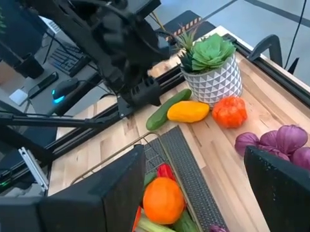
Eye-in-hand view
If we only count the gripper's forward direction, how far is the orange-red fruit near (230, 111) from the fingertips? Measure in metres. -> approximately 0.34 metres
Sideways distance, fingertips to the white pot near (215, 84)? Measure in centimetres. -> right: 7 centimetres
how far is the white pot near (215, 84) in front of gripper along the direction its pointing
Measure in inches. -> approximately 15 inches
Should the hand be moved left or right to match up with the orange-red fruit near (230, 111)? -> right
